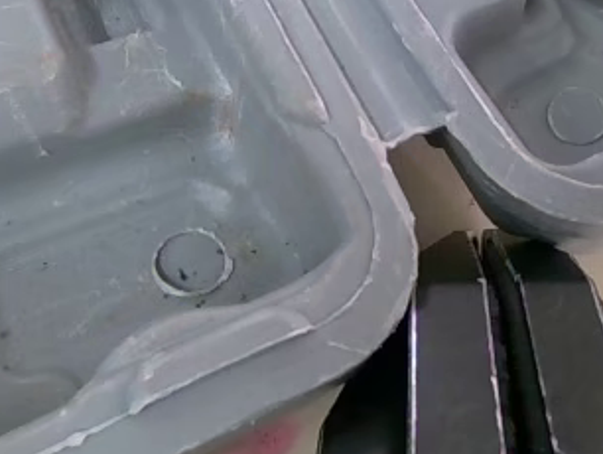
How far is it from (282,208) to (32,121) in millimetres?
26

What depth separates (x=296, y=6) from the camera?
0.256ft

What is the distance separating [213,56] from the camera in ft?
0.274

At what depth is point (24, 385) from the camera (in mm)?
76

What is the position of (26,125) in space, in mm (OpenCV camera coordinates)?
(-27, -10, 80)

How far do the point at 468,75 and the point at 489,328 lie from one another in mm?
25

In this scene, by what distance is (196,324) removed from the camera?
2.57 inches

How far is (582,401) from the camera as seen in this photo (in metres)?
0.060

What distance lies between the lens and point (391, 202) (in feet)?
0.224

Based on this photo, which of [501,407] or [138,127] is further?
[138,127]

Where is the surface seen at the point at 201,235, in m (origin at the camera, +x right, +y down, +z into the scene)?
(-0.010, 0.001, 0.082)

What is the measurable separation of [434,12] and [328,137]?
19mm

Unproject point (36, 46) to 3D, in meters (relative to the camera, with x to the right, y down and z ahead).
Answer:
(-0.026, -0.018, 0.081)

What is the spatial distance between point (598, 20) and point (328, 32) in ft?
0.114

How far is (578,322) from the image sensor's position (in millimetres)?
69

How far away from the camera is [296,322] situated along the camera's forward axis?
0.064 meters

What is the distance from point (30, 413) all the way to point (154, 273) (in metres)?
0.017

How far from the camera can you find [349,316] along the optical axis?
0.064m

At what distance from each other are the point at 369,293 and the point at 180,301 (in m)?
0.023

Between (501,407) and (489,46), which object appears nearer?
(501,407)
